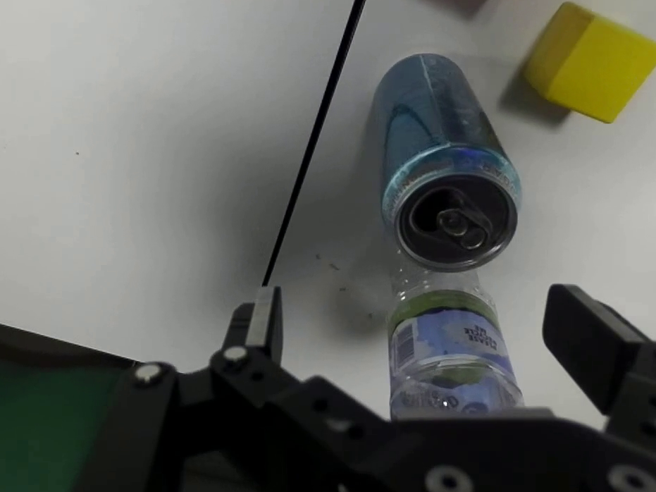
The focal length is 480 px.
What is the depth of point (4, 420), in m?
0.79
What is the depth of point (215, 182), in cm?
40.9
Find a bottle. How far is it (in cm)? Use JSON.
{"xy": [451, 368], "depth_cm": 25.8}
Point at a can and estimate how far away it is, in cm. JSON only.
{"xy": [451, 187], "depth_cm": 21.1}
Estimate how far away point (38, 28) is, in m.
0.35
